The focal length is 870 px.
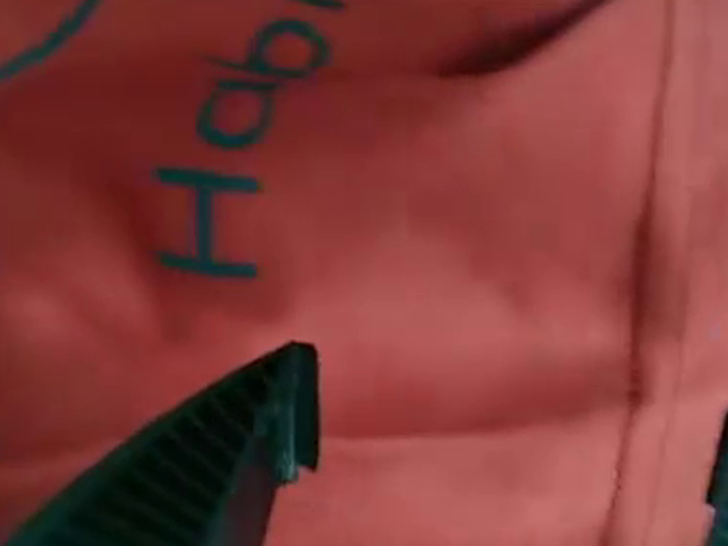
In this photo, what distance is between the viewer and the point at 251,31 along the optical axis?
0.154 meters

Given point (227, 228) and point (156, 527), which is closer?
point (156, 527)

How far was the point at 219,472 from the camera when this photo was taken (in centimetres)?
10.3

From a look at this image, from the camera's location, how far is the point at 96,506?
0.311 feet

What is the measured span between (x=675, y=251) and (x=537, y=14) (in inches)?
1.93

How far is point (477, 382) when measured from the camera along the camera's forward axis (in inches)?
6.51

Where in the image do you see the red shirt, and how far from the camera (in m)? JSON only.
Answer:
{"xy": [403, 175], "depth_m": 0.155}

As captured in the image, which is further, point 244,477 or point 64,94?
point 64,94

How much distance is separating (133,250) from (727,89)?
0.108 m

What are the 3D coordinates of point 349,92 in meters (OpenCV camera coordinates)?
(-0.003, -0.032, 0.154)

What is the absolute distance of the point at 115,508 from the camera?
0.311 feet

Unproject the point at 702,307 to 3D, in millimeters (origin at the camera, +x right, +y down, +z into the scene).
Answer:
(61, 6, 161)

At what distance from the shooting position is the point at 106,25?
0.498 feet

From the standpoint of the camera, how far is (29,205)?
15.7 cm

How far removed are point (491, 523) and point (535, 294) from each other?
1.86 inches

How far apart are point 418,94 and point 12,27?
74 mm

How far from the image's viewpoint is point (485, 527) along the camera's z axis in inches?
6.85
